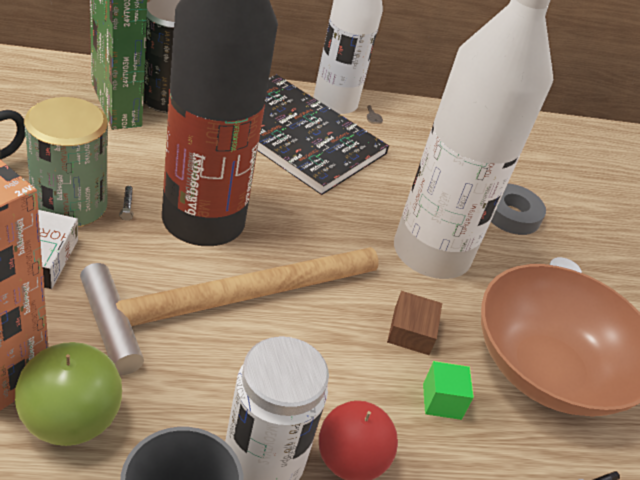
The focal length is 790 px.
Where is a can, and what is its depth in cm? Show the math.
Position in the image: (68, 157)
Edge pixels: (66, 97), (66, 215)
Size in the image = 215 - 97 = 118 px
Physical size ≈ 11.3 cm
Distance = focal length * physical size / size in the image = 790 * 11.3 / 118 = 75.7 cm
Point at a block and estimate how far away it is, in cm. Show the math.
Position in the image: (415, 323)
Edge pixels: (408, 348), (423, 297)
Size in the image = sqrt((423 - 408)^2 + (348 - 297)^2) = 53 px
Physical size ≈ 5.3 cm
Distance = focal length * physical size / size in the image = 790 * 5.3 / 53 = 79.0 cm
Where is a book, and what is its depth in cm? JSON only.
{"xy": [313, 138], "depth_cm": 94.9}
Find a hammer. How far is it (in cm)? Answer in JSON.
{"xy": [201, 297], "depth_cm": 72.2}
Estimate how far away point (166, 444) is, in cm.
53.7
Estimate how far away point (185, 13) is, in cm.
65.2
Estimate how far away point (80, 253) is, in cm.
76.4
